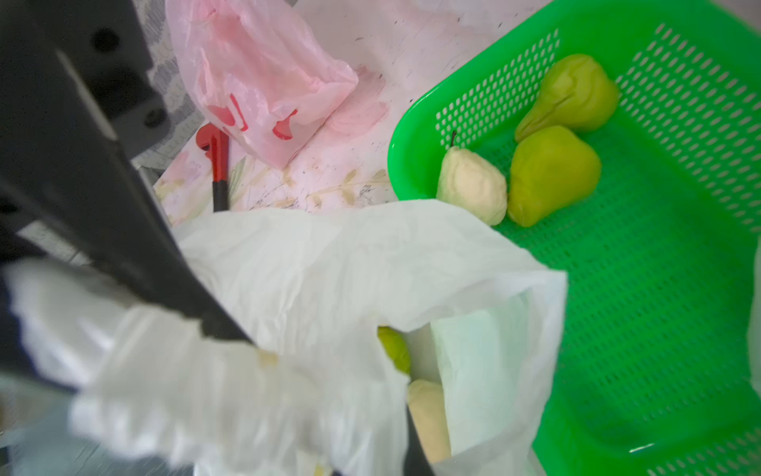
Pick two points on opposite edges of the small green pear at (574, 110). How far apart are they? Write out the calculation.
True span: about 6.5 cm
Edges: (539, 91), (602, 125)
Apparent span = sqrt((602 - 539)^2 + (125 - 91)^2) = 72 px
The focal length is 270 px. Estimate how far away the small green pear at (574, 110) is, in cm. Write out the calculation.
Depth = focal length * true span / apparent span = 270 * 6.5 / 72 = 24.4 cm
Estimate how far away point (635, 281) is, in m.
0.25
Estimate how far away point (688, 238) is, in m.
0.24
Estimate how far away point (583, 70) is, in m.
0.24
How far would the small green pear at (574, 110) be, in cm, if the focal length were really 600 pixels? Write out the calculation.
Depth = focal length * true span / apparent span = 600 * 6.5 / 72 = 54.2 cm
